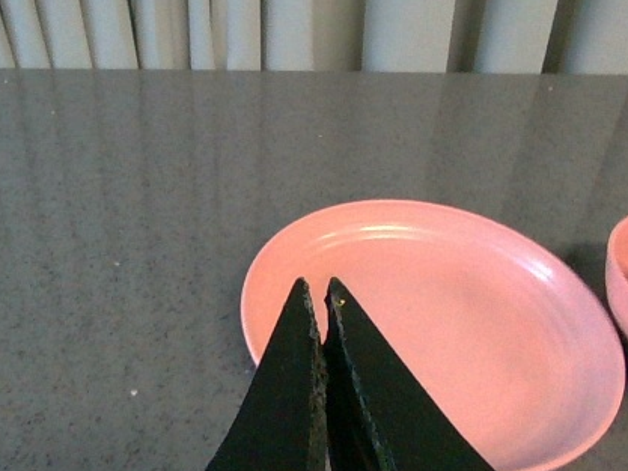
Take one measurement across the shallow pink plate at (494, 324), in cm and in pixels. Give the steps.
Actual size ≈ 19.3 cm
Edges: (270, 242), (618, 405)
Size in the image = √((618 − 270)² + (405 − 242)²) = 384 px
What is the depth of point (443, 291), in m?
0.364
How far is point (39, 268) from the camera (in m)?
0.392
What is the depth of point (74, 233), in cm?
42.4
